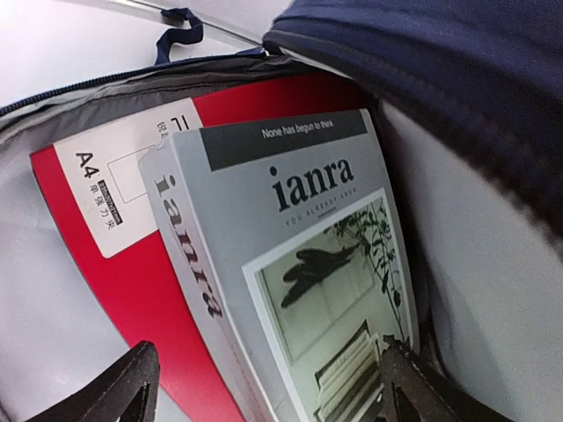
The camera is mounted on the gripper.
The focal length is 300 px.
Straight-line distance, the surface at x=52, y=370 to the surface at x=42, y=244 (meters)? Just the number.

0.073

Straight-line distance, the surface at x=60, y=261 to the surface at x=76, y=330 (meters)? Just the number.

0.041

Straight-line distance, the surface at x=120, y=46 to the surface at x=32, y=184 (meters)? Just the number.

0.121

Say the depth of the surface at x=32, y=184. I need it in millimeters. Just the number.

134

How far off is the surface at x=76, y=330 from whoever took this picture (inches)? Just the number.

5.4

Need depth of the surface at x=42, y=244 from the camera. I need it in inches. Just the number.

5.3

